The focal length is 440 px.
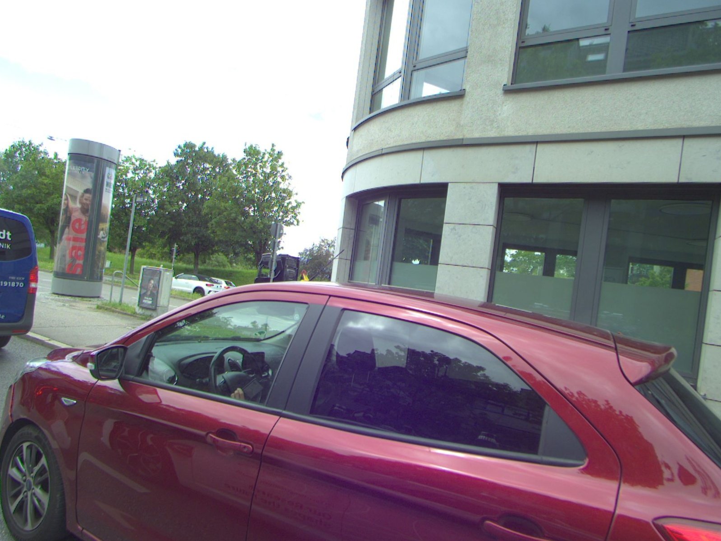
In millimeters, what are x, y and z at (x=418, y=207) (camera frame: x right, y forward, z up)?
(1091, 8651, 1159)

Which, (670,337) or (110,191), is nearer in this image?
(670,337)

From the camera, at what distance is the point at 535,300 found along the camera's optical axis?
213 inches

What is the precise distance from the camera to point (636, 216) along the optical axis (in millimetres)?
7077

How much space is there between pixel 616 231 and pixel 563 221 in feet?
10.6

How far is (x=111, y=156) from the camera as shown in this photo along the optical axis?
46.2 ft

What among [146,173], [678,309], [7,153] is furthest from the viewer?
[7,153]

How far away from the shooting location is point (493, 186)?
18.0 feet

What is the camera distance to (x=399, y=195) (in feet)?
21.3

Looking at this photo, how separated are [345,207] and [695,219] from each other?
17.0ft

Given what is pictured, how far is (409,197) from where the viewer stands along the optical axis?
6.36m

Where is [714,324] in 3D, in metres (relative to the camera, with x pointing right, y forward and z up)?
(3.37, 4.45, -0.50)

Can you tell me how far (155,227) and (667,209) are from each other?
3915 cm

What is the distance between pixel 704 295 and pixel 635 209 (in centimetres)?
235

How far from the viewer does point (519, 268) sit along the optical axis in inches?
218

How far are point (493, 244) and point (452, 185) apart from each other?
34.6 inches

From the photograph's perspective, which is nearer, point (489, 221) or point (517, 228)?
point (489, 221)

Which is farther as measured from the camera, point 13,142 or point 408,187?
point 13,142

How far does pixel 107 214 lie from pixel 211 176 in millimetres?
28003

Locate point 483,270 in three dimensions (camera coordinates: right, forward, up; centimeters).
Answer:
(147, 547, 0)

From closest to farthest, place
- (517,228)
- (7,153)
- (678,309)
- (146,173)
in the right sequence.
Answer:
(678,309), (517,228), (146,173), (7,153)

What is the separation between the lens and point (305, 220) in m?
36.1

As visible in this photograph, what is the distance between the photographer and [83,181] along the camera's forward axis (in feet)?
44.5
